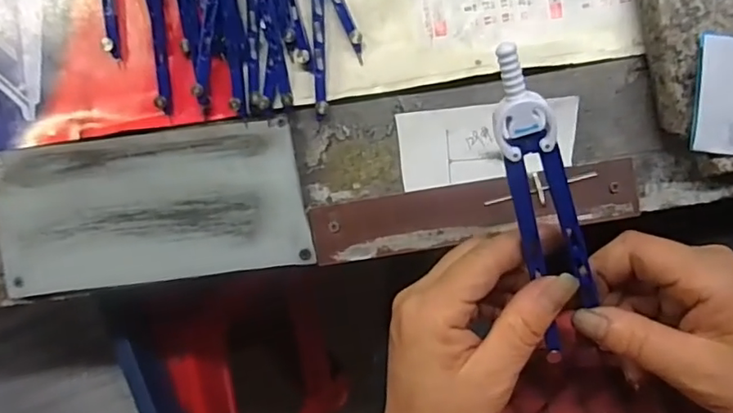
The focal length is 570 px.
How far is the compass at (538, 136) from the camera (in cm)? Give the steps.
Edges: (515, 47), (580, 304)
True size ≈ 11.5 cm
Size in pixels = √((580 - 515)² + (304 - 47)²) = 265 px
Distance = focal length · true size / size in pixels = 570 · 11.5 / 265 = 24.7 cm
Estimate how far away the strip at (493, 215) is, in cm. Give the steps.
Edges: (311, 236), (638, 188)
True size ≈ 20.7 cm
Size in pixels = √((638 - 311)² + (236 - 188)²) = 331 px
Distance = focal length · true size / size in pixels = 570 · 20.7 / 331 = 35.6 cm
